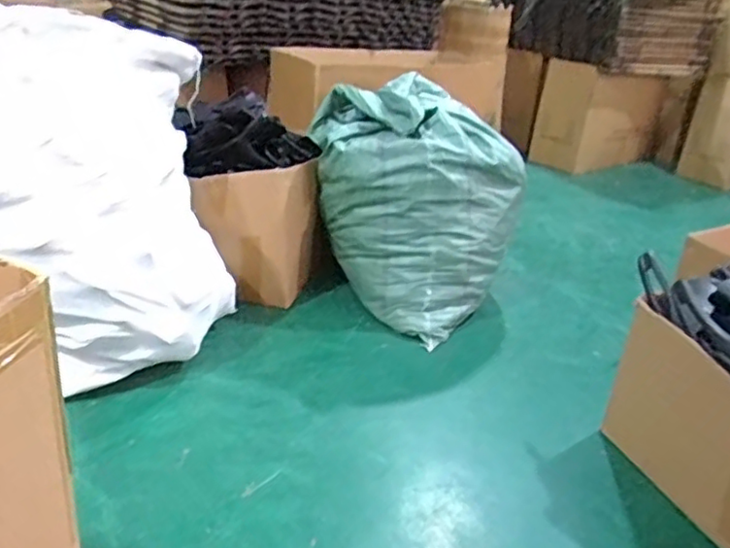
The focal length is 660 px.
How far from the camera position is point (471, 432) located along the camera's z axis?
54.79 inches

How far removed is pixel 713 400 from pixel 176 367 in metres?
1.077

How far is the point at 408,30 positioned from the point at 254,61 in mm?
620

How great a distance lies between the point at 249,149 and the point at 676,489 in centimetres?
122.7

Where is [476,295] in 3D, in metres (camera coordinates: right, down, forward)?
(0.297, 0.058, 1.756)

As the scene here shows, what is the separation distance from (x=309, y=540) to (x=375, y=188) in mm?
862

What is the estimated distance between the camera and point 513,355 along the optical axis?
5.478ft

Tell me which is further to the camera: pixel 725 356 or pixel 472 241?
pixel 472 241

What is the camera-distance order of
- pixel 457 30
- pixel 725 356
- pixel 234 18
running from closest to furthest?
1. pixel 725 356
2. pixel 234 18
3. pixel 457 30

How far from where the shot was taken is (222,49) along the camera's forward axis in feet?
6.682

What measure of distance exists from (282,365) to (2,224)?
643 mm

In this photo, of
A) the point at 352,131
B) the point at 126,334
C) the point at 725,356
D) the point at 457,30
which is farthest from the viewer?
the point at 457,30

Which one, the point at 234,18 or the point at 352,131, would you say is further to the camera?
the point at 234,18

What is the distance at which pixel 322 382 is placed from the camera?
1.479 metres

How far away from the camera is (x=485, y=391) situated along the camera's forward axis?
5.022 feet

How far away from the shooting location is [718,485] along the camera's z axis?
1.071 meters

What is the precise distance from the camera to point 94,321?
1.289 meters

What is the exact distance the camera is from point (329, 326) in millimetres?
1681

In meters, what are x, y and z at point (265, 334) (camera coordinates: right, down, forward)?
(-0.244, 0.149, 1.613)

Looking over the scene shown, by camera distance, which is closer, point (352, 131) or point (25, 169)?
point (25, 169)

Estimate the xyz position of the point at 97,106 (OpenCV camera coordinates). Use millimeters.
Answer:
(-490, -307, 1206)

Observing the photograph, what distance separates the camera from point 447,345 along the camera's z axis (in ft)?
5.436

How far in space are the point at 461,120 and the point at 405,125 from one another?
0.143m
